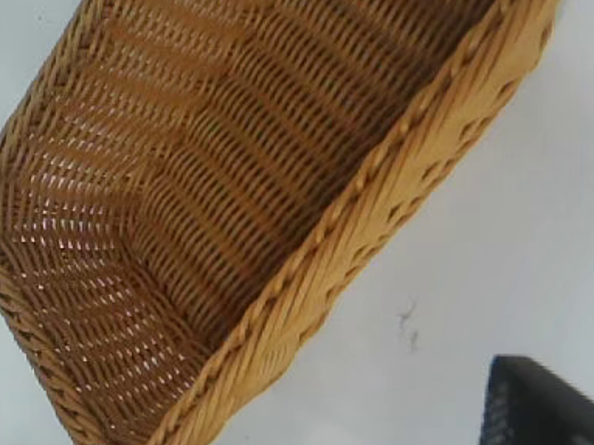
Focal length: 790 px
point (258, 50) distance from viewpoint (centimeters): 38
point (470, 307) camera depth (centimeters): 31
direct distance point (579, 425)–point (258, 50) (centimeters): 31
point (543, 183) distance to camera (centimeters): 31
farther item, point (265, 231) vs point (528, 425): point (265, 231)
